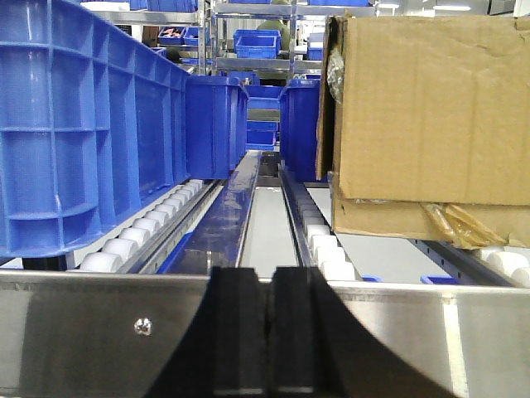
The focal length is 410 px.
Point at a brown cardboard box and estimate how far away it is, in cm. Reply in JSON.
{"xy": [426, 116], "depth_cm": 34.2}
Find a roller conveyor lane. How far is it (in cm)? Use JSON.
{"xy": [320, 240], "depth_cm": 37.9}
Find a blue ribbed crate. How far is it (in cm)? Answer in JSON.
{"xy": [84, 125], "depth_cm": 28.2}
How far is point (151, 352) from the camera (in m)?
0.206
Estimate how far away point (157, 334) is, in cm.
20.9
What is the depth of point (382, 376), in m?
0.068
